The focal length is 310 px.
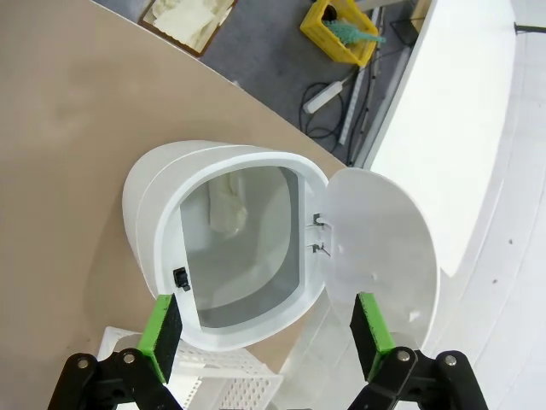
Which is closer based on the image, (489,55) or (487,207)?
(489,55)

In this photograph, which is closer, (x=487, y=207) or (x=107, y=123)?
(x=107, y=123)

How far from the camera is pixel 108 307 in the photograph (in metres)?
0.274

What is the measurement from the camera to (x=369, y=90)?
64.60 inches

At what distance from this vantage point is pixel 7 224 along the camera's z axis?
20.0 centimetres

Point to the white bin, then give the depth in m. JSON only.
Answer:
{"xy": [154, 213], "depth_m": 0.159}

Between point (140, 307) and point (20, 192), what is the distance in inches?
6.58

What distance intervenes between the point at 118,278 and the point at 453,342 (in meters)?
1.242

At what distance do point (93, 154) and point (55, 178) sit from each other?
4.1 centimetres

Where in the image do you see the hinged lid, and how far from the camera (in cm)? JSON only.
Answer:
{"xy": [384, 248], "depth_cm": 15.5}

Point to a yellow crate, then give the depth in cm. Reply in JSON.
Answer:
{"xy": [341, 30], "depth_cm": 127.6}

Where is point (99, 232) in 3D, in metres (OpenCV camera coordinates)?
(-0.160, 0.018, 0.254)

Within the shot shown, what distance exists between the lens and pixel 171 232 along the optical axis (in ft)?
0.529

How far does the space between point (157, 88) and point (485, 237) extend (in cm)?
132.2

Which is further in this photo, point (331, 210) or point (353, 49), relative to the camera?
point (353, 49)

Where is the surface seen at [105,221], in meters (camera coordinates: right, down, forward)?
(-0.153, 0.008, 0.255)

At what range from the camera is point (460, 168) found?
64.8 centimetres

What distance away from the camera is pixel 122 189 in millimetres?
259

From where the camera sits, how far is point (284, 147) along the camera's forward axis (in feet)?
1.138

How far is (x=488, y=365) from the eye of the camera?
34.59 inches
